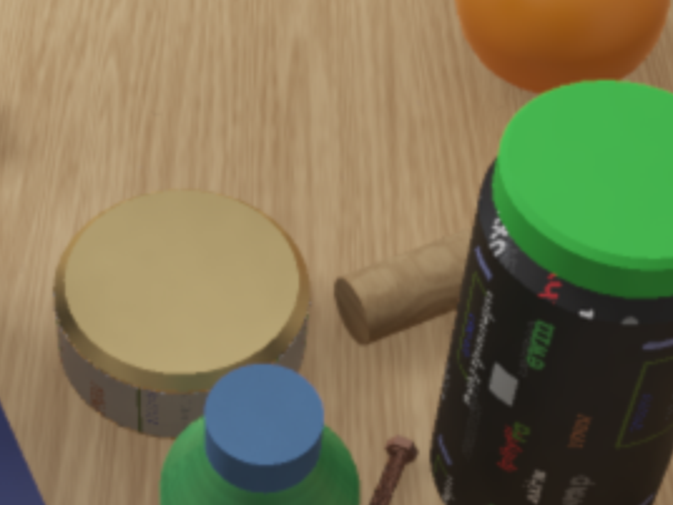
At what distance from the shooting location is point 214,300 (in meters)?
0.524

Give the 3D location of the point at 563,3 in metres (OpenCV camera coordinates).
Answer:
(0.083, -0.091, 0.590)

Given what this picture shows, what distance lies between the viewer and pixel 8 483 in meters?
0.487

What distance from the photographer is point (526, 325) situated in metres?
0.427

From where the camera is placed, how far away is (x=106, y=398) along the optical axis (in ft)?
1.703

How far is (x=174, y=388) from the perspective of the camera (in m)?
0.505

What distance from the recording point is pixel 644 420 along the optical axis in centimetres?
44.9

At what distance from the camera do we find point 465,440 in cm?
48.3

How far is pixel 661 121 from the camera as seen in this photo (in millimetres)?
430

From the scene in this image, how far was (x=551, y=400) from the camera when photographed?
1.451 ft
